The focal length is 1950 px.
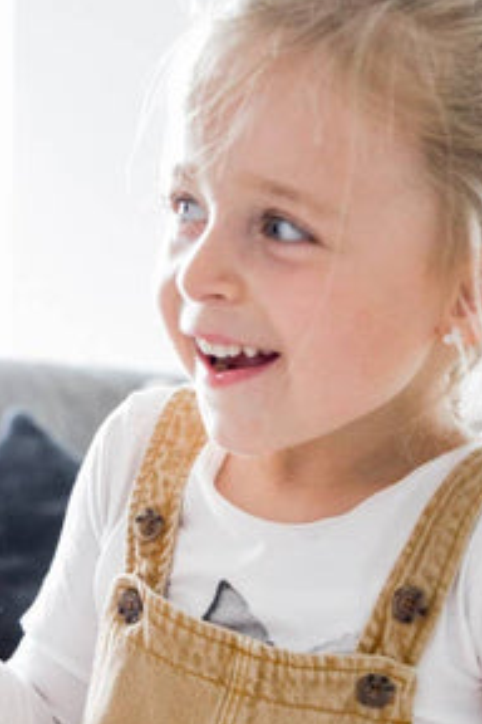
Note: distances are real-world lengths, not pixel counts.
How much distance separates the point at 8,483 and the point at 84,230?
127 centimetres

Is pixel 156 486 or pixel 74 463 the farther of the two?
pixel 74 463

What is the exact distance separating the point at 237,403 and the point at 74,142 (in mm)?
2566

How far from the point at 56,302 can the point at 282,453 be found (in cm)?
245

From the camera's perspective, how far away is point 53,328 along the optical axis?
137 inches

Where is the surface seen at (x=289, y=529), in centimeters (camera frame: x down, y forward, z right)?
(9, 103, 3)

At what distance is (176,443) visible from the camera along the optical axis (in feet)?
3.62

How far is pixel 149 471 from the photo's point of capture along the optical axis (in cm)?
109

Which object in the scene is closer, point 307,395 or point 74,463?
point 307,395

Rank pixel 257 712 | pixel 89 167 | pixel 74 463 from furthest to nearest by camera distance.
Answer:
pixel 89 167 > pixel 74 463 > pixel 257 712

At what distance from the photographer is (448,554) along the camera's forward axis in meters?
0.97

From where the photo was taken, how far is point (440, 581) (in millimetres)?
964

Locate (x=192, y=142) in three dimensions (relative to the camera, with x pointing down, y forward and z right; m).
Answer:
(-0.11, 1.01, -0.03)

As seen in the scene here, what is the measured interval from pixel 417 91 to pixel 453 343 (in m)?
0.14

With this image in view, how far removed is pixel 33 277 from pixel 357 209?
2.51 m

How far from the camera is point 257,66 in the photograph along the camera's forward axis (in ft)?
3.28

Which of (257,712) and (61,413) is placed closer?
(257,712)

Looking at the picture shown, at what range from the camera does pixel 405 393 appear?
3.49 feet

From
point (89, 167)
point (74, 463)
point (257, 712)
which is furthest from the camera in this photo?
point (89, 167)

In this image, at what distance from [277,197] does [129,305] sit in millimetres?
2614

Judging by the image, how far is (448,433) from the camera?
107 cm

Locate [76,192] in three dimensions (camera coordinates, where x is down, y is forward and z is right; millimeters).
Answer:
(-305, 3505, -296)

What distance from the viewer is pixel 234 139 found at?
38.8 inches
